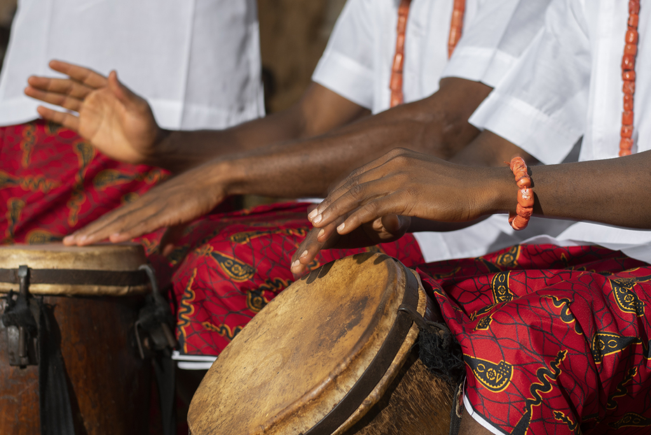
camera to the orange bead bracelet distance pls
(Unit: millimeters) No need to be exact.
Around 800 mm.
